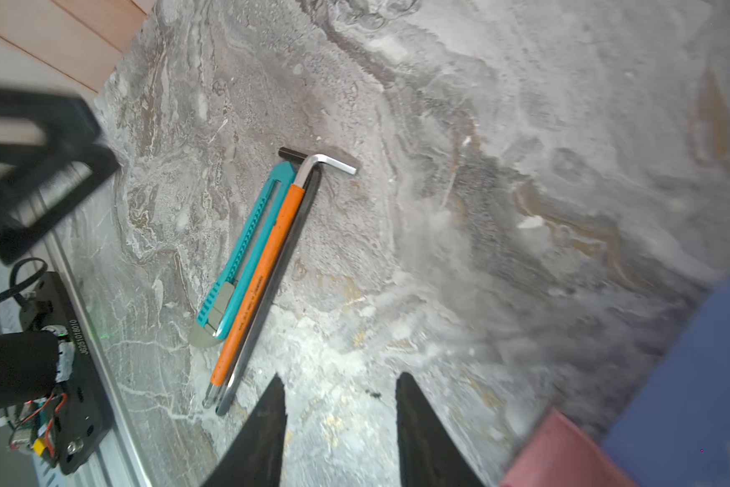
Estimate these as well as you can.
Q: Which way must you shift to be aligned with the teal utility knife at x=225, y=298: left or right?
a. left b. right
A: a
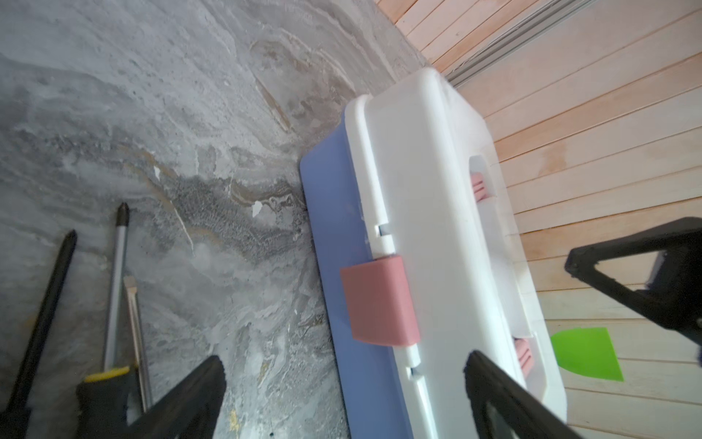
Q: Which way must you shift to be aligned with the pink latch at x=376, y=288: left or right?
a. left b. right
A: b
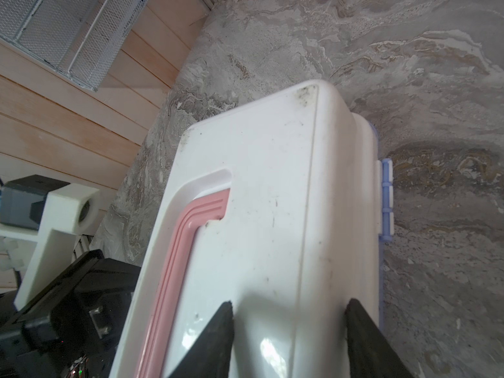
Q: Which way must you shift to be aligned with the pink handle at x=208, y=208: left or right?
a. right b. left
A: b
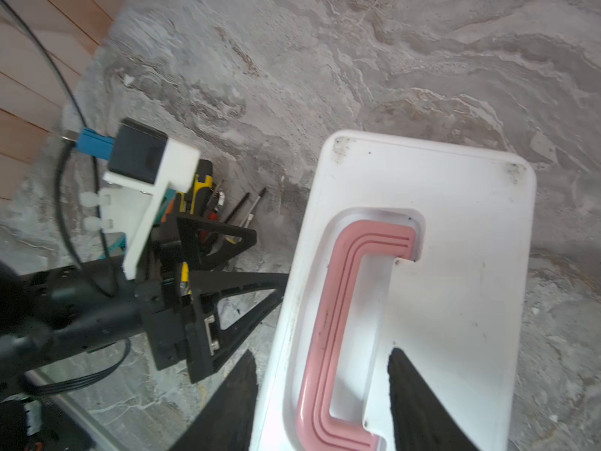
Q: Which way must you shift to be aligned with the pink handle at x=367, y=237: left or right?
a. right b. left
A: a
